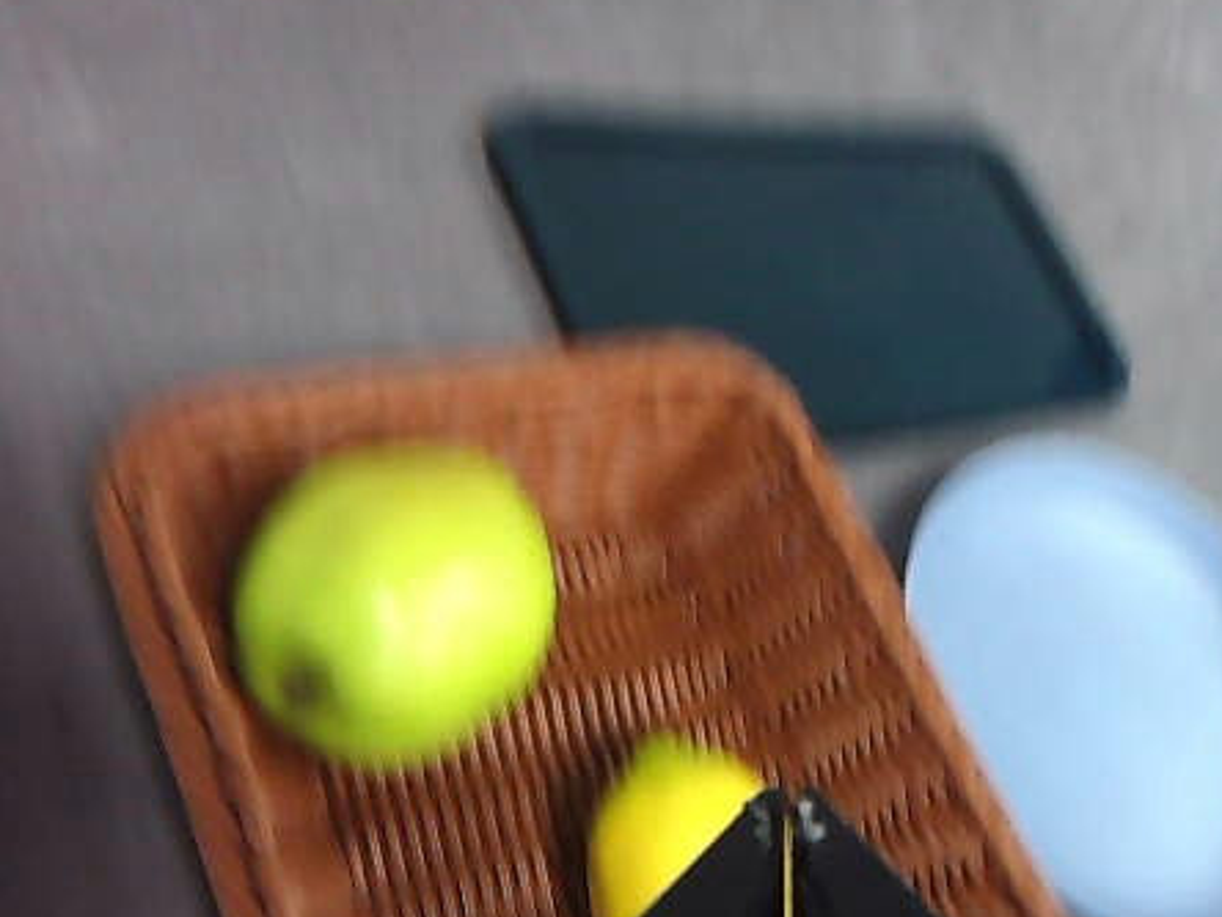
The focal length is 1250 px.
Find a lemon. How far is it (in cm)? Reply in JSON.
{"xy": [659, 830], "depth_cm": 30.9}
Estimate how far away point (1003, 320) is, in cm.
56.3
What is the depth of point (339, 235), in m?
0.426
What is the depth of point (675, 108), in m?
0.533
